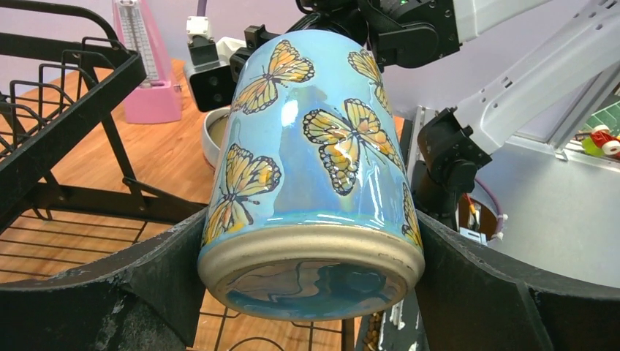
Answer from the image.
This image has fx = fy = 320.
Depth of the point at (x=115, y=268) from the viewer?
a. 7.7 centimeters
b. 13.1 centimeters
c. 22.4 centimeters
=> a
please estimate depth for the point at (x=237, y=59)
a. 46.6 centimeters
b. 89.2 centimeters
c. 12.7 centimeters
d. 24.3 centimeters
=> d
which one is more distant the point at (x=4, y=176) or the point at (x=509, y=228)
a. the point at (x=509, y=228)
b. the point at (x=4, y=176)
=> a
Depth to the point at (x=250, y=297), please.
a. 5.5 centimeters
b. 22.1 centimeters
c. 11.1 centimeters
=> c
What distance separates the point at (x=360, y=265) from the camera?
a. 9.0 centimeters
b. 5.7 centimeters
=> a
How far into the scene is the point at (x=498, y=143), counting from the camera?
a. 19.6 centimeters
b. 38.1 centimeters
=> b
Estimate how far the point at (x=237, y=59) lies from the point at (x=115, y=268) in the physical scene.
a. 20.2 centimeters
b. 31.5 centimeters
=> a
